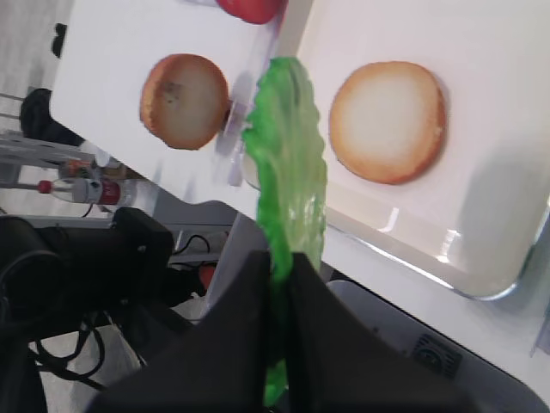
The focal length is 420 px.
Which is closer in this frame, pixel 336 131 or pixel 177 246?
pixel 336 131

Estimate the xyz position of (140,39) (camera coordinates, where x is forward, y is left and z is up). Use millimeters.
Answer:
(559, 181, 204)

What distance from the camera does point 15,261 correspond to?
38.5 centimetres

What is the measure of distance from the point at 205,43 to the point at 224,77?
2.16 inches

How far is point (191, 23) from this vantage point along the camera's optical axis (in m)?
0.501

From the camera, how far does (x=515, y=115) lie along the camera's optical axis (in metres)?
0.289

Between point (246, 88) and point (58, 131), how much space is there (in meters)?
1.123

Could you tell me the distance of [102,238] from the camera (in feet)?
1.596

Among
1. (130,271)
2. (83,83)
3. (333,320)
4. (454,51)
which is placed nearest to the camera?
(333,320)

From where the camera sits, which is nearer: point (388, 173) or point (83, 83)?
point (388, 173)

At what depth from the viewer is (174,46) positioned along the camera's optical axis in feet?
1.696

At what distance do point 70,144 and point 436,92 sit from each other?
1.319m

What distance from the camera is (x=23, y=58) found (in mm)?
2877

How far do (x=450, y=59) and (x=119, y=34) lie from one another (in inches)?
18.06

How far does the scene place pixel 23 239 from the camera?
41.6 centimetres

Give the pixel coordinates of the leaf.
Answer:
(288, 181)

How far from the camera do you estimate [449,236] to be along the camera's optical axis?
1.014ft

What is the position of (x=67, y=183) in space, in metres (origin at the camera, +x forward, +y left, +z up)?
(1.078, 0.536, 0.024)
